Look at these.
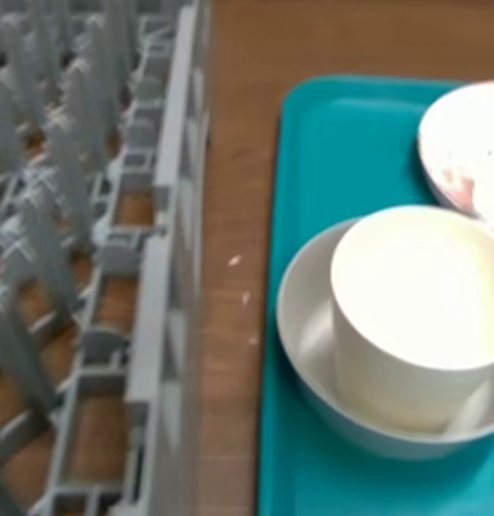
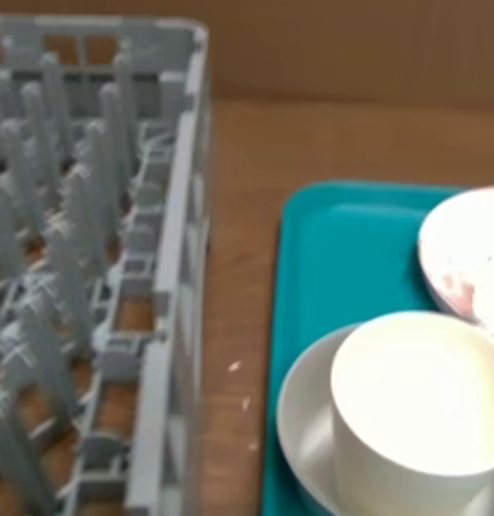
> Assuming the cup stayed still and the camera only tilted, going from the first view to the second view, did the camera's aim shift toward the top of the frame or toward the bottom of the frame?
toward the top of the frame
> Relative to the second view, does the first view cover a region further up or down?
down
